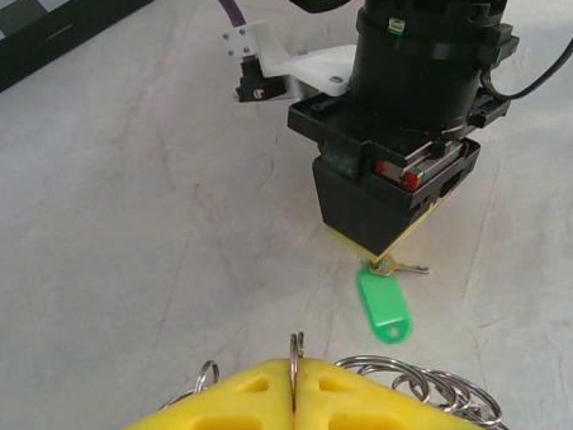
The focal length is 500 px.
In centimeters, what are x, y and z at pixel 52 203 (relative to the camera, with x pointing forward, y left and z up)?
(35.7, 16.8, 0.8)

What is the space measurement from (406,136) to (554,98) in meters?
0.197

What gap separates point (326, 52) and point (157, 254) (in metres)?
0.165

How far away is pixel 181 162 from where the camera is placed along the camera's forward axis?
358 millimetres

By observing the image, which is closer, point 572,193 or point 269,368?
point 269,368

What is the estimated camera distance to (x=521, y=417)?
0.807 feet

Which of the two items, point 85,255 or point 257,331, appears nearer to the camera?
point 257,331

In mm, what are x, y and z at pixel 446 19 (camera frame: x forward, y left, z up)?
(179, -59, 71)

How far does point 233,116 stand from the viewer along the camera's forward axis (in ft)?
1.224

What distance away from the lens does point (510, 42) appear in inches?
7.85

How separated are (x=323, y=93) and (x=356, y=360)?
0.139m

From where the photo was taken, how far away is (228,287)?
0.304m

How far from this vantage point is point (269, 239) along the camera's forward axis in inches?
12.47

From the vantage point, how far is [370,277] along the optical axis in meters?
0.291

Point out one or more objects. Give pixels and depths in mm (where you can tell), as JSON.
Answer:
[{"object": "keyring", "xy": [431, 386]}, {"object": "mint-green key", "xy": [383, 307], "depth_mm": 280}]

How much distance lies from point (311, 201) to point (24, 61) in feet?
0.932

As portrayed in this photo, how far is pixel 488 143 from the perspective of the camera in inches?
12.90

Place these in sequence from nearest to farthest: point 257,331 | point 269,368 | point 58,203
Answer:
point 269,368 → point 257,331 → point 58,203
